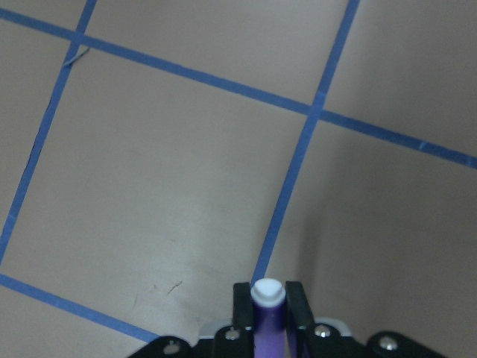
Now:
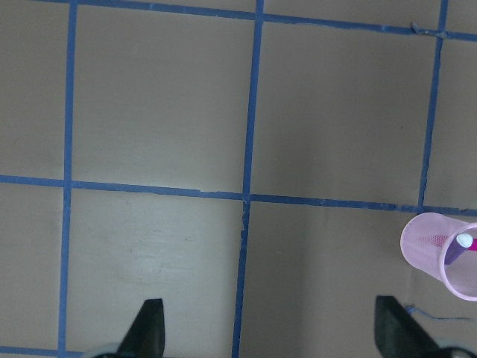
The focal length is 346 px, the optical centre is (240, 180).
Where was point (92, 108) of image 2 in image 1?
[297, 268]
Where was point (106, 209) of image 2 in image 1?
out of view
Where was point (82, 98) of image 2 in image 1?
[287, 249]
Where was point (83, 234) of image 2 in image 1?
out of view
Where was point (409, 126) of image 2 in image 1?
out of view
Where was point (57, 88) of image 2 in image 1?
[256, 227]
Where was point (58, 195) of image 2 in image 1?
out of view
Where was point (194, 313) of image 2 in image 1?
out of view
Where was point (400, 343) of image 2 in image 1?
on the gripper
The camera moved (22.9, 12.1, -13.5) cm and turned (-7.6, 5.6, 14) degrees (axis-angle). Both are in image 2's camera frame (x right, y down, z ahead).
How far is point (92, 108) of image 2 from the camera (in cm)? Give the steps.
Same point in image 1: (297, 268)
Lens distortion: small
With the camera's turn undone = (297, 268) rotated by (7.6, -5.6, -14) degrees = (275, 208)
Parallax in x = 275 - 92 = 183 px
Pixels from centre = 275 - 240 = 35 px
Depth = (focal length * move right - pixels from centre * move ahead) / parallax = (346 * 22.9 - 35 * (-13.5)) / 183 = (7923.4 - (-472.5)) / 183 = 8395.9 / 183 = 45.9 cm
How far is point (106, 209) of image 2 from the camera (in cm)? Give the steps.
Same point in image 1: out of view, so can't triangulate
Depth ~ 46.7 cm
